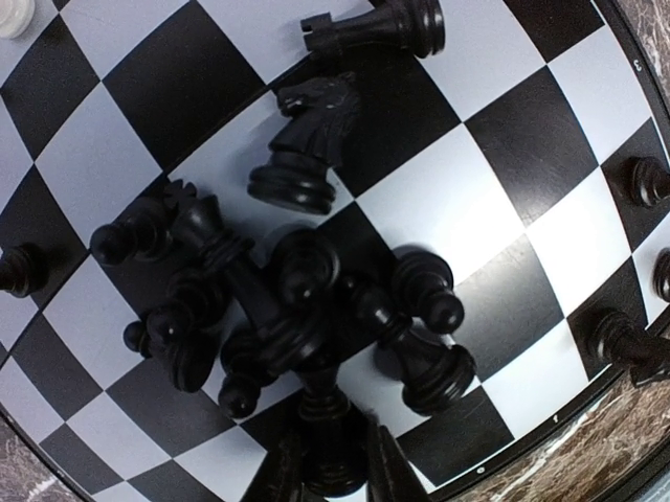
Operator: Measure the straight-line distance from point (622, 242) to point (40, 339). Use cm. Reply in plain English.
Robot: The Euclidean distance from point (622, 242) to point (40, 339) measures 18.5 cm.
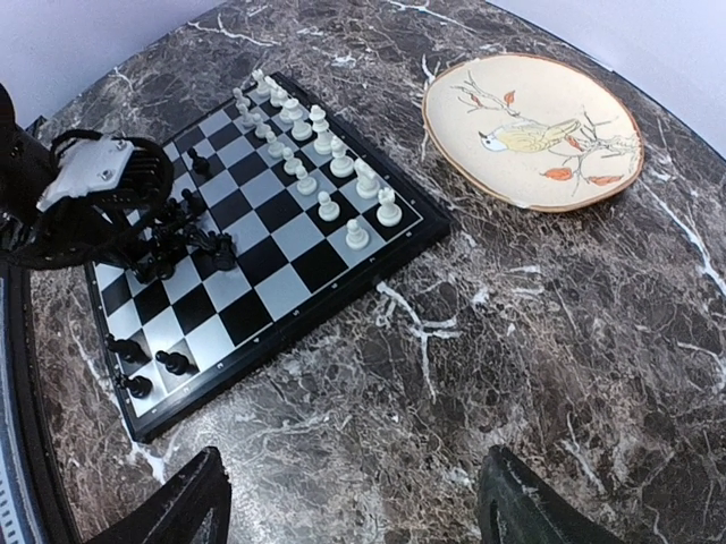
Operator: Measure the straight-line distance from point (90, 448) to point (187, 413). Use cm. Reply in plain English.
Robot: The Euclidean distance from point (90, 448) to point (187, 413) measures 11.3 cm.
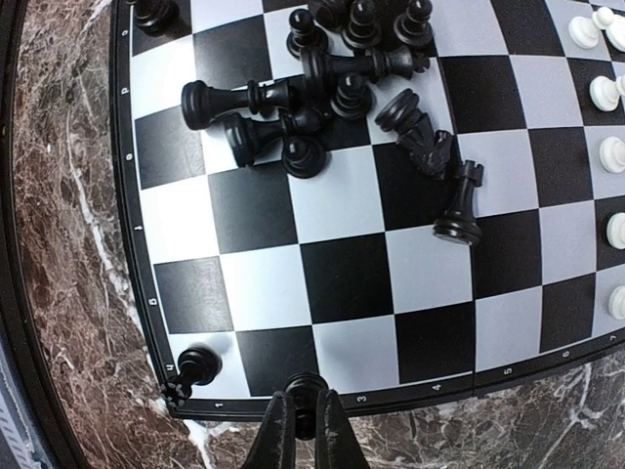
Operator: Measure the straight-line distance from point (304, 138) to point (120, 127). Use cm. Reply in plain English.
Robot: The Euclidean distance from point (304, 138) to point (120, 127) measures 8.4 cm.
